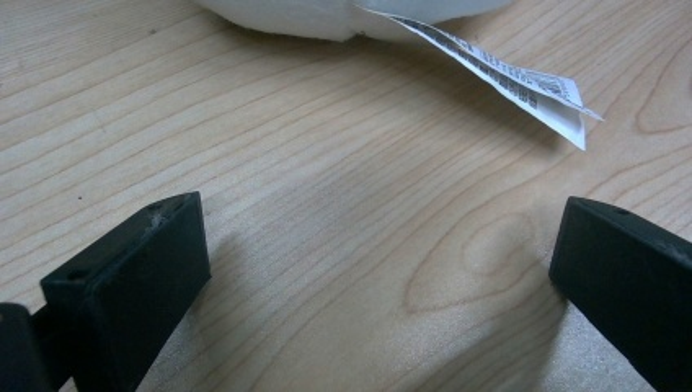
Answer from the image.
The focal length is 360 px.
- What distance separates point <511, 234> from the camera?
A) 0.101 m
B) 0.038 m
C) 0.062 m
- A
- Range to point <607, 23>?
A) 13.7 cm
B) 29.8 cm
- A
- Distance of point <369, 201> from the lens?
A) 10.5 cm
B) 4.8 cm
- A
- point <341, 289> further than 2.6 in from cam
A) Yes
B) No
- A
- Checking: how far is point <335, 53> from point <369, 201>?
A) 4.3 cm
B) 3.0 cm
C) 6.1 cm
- C
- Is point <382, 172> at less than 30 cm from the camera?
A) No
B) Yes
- B
